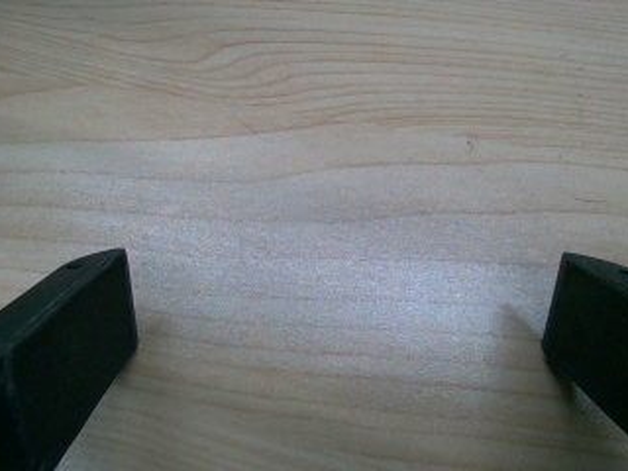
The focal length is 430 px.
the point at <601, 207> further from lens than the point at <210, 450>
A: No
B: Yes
B

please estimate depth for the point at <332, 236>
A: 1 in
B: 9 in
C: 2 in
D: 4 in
D

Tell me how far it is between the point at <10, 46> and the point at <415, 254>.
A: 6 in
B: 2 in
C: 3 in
A

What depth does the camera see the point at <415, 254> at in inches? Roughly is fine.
4 in

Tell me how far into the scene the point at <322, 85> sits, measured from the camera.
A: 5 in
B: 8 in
A

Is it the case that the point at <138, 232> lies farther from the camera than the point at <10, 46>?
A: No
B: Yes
A

